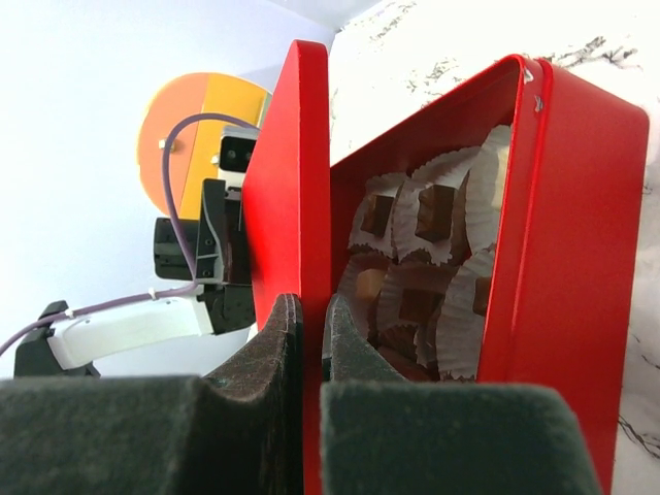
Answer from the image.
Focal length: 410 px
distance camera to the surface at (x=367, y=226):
34.9 cm.
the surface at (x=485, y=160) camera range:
22.2 cm.
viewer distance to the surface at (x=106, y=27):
63.2 cm.
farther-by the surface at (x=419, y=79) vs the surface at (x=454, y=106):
16.2 cm.
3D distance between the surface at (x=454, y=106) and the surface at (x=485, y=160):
4.2 cm.
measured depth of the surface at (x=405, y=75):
38.4 cm.
